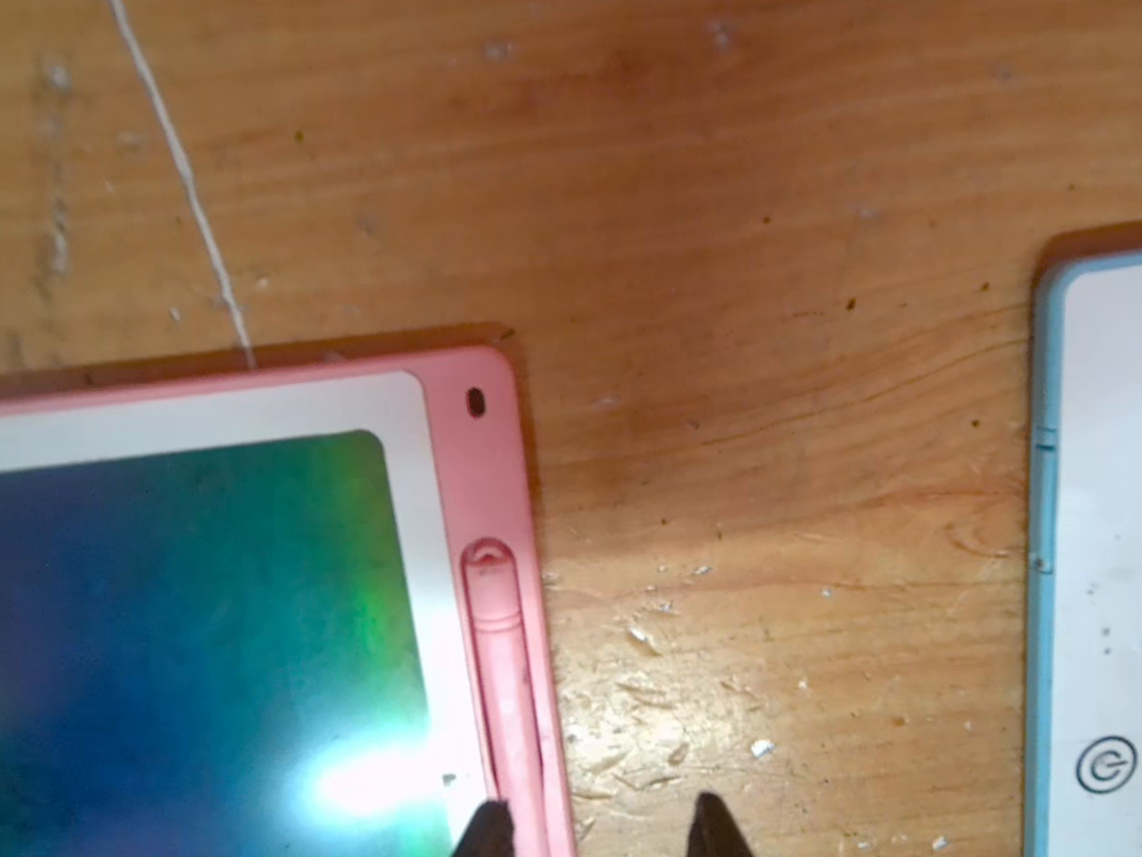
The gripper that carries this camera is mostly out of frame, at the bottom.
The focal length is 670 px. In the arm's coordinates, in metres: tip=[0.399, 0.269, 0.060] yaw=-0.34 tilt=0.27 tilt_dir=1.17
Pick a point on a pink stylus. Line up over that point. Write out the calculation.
Pink stylus: pixel (518, 689)
Spot straight below the gripper: (606, 680)
Error right in the picture ≈ -0.018 m
Error up in the picture ≈ -0.001 m
Picture right, in the arm's axes = (cos(yaw), sin(yaw)) = (cos(-0.34), sin(-0.34)) = (0.943, -0.333)
Picture up, in the arm's axes = (-sin(yaw), cos(yaw)) = (0.333, 0.943)
Move = error right * picture right + error up * picture up = -0.018 * (0.943, -0.333) + (-0.001) * (0.333, 0.943) = (-0.017, 0.005) m
New position = tip + move = (0.399, 0.269) + (-0.017, 0.005) = (0.382, 0.274) m
Distance to move = sqrt((-0.017)^2 + 0.005^2) = 0.018 m
Already lined up (within 0.02 m)? 0.018 < 0.02, so yes
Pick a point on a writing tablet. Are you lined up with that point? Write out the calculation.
Writing tablet: pixel (486, 451)
Spot straight below the gripper: (606, 680)
Error right in the picture ≈ -0.022 m
Error up in the picture ≈ 0.045 m
Picture right, in the arm's axes = (cos(yaw), sin(yaw)) = (cos(-0.34), sin(-0.34)) = (0.943, -0.333)
Picture up, in the arm's axes = (-sin(yaw), cos(yaw)) = (0.333, 0.943)
Move = error right * picture right + error up * picture up = -0.022 * (0.943, -0.333) + 0.045 * (0.333, 0.943) = (-0.006, 0.050) m
New position = tip + move = (0.399, 0.269) + (-0.006, 0.050) = (0.393, 0.319) m
Distance to move = sqrt((-0.006)^2 + 0.050^2) = 0.050 m
Lined up (within 0.02 m)? 0.050 >= 0.02, so no
